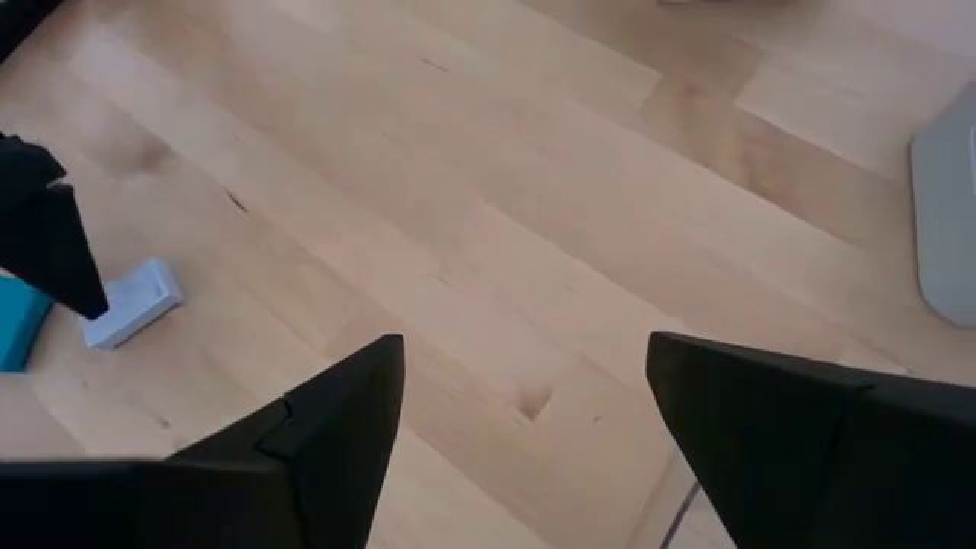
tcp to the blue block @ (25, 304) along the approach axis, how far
Around 21 cm.

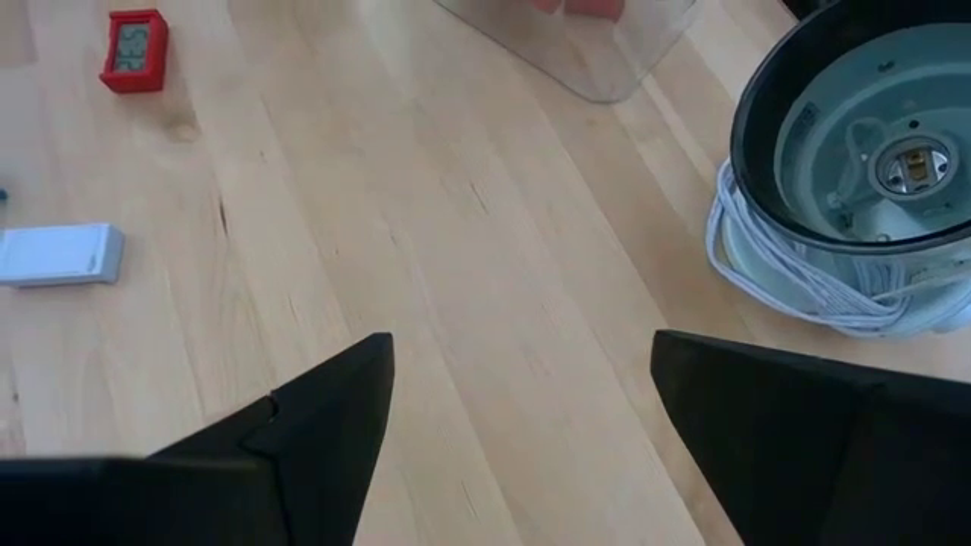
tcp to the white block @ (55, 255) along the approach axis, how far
Around 19 cm.

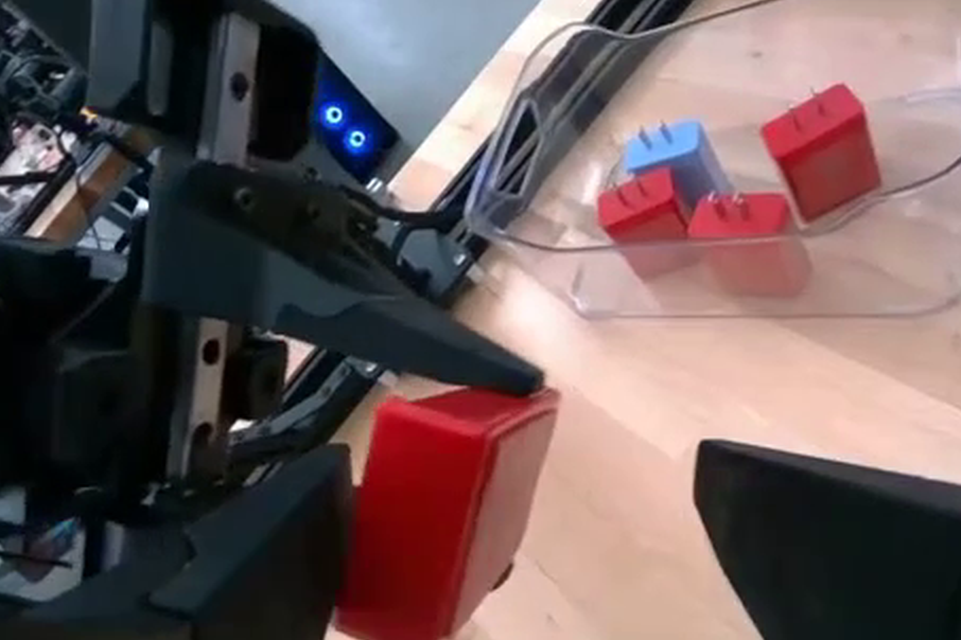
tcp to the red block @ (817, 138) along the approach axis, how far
Around 27 cm.

